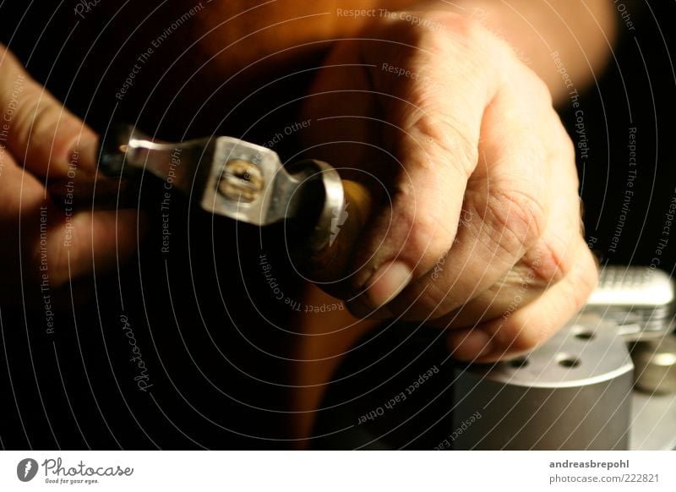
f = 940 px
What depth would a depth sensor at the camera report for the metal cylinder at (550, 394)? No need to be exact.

30 cm

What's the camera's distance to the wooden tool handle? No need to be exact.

26 cm

